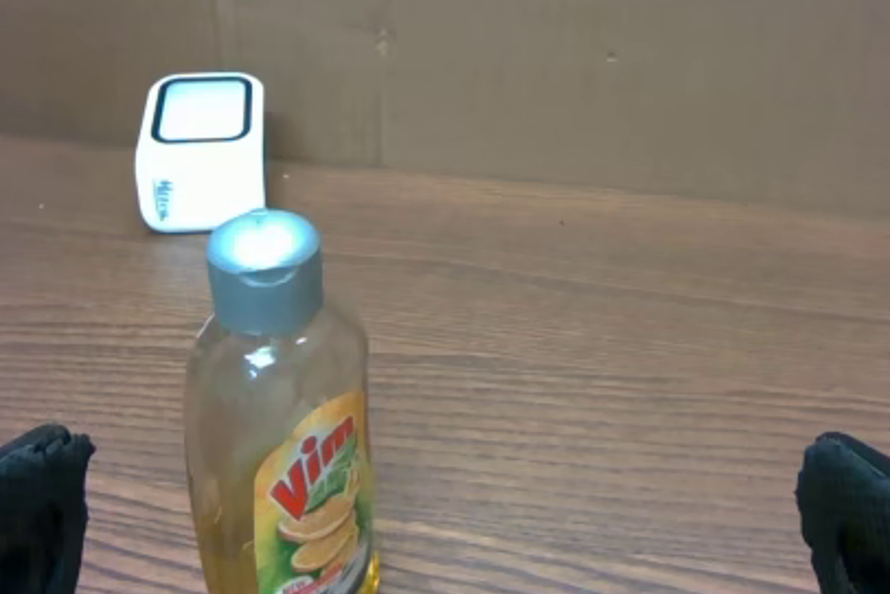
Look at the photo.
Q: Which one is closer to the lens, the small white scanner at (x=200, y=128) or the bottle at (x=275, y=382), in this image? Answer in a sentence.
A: Out of the small white scanner at (x=200, y=128) and the bottle at (x=275, y=382), closest to the camera is the bottle.
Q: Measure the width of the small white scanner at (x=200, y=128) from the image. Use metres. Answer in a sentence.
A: The breadth of the small white scanner at (x=200, y=128) is about 0.088 m.
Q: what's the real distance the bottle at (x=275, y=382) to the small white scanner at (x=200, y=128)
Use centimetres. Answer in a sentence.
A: The bottle at (x=275, y=382) and the small white scanner at (x=200, y=128) sit about 38.2 cm from each other.
